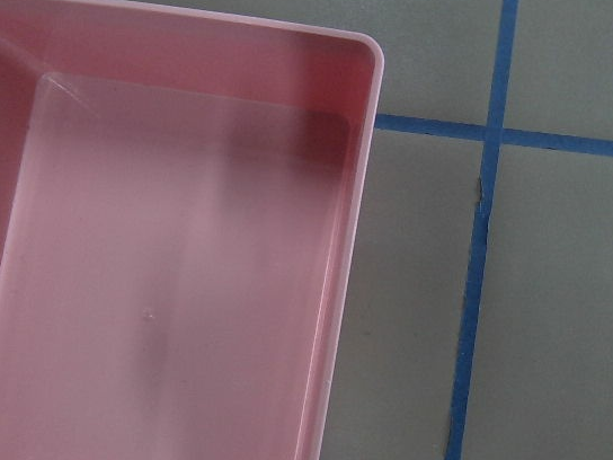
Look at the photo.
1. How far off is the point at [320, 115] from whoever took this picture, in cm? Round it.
35 centimetres.
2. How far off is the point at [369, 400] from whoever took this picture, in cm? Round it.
34 centimetres.
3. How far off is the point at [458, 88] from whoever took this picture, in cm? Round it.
35 centimetres.
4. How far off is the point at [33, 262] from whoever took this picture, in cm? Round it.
35 centimetres.
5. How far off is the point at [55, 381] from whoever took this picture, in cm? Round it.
35 centimetres.
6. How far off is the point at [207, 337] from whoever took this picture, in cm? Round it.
34 centimetres.
